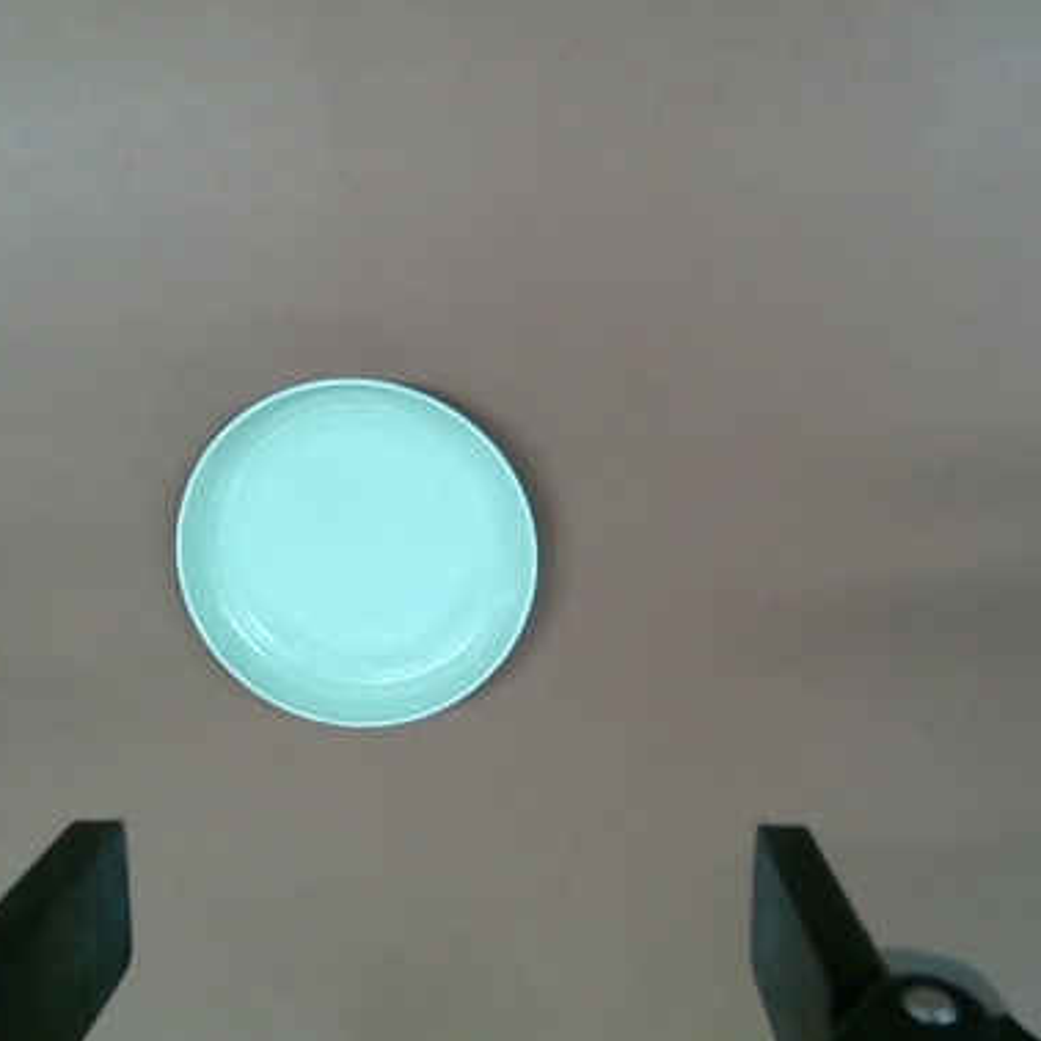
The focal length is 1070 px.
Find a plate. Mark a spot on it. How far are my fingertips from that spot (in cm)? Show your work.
Where the fingertips would meet: pixel (451, 849), depth ≈ 16.4 cm
Plate: pixel (359, 541), depth ≈ 60.1 cm
Forward = object depth − fingertip depth = 60.1 − 16.4 = 43.7 cm
Right of the fingertips ≈ -8.0 cm
Down from the fingertips ≈ -1.5 cm
Straight-line distance = √(forward² + right² + down²) = √(43.7² + (-8.0)² + (-1.5)²) = 44.5 cm
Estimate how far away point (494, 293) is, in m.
0.576
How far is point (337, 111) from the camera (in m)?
0.560
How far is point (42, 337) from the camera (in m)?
0.590
